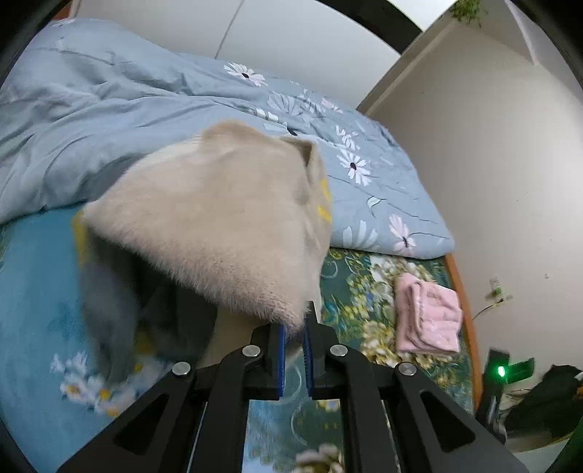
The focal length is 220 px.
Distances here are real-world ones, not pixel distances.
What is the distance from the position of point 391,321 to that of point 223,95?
27.97 inches

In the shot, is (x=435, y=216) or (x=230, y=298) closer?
(x=230, y=298)

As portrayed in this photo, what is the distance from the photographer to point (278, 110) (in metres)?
0.535

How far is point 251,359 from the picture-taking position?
0.072 metres

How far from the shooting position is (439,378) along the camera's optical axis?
49.9cm

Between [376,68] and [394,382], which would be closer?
[394,382]

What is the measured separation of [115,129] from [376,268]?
0.651 meters

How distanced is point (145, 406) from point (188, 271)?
0.202 ft

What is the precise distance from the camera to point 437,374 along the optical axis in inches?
19.73

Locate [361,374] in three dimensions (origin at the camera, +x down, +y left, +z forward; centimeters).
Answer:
(4.2, -2.3, 6.2)

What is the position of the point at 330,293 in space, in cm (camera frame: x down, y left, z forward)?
(9.5, -8.1, 44.4)

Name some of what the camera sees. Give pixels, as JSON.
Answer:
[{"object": "duvet", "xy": [109, 108]}]

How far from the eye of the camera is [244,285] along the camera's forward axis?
0.091 m

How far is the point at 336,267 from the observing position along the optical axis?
481 mm

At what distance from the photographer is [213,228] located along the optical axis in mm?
103

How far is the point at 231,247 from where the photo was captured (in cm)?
9.8

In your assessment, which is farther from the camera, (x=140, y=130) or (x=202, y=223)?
(x=140, y=130)

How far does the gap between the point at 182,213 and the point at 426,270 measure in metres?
0.780
